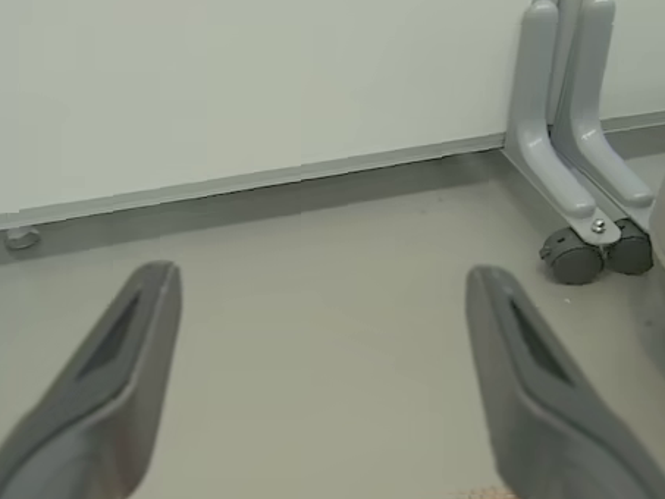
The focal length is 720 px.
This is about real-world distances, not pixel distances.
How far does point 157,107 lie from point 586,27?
46.2 cm

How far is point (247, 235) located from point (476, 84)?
0.308m

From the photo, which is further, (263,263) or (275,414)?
(263,263)

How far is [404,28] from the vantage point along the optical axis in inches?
29.04

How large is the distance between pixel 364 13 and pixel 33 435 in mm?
693

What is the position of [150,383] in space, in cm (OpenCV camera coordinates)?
(-2.2, 1.6, 8.7)

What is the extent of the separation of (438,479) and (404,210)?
362 millimetres

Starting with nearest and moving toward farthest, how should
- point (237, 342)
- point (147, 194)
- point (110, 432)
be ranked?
point (110, 432), point (237, 342), point (147, 194)

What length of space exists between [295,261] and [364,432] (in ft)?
0.771

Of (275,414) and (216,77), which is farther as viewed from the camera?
(216,77)

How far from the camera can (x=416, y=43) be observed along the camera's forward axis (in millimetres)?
750

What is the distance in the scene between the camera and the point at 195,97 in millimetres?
716

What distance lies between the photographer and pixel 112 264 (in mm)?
789

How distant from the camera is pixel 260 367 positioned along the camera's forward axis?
0.675 meters

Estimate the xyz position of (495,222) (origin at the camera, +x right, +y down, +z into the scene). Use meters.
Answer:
(0.189, -0.032, 0.842)

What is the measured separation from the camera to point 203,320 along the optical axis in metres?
0.722

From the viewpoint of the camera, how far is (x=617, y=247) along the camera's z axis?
2.424 feet

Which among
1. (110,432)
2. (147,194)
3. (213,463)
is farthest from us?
(147,194)

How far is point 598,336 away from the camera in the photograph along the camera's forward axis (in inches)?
27.62

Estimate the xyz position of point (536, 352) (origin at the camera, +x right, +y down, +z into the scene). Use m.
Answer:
(0.025, 0.013, 0.090)

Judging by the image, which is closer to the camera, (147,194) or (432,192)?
(147,194)

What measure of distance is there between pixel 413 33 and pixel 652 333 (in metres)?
0.381

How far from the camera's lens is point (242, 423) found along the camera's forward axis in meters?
0.627
